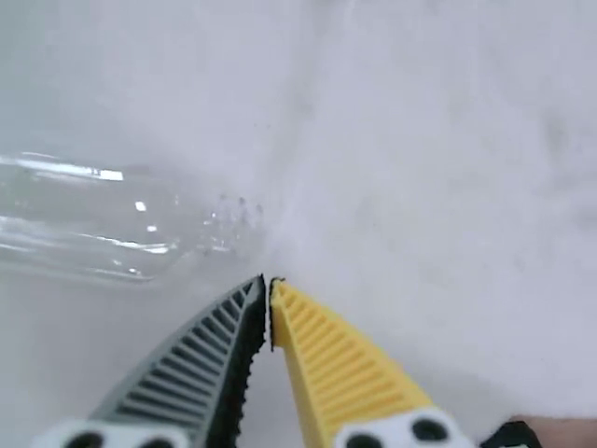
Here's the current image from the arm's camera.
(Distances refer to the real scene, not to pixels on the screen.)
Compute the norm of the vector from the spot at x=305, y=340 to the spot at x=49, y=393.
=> 6.1 in
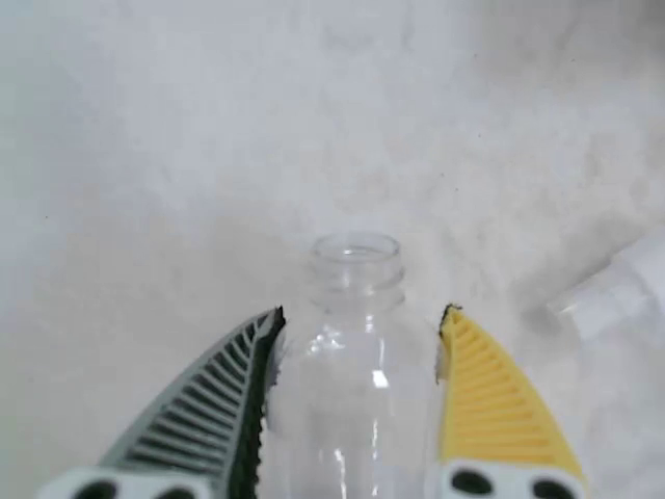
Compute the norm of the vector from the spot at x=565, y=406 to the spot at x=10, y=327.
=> 8.0 in
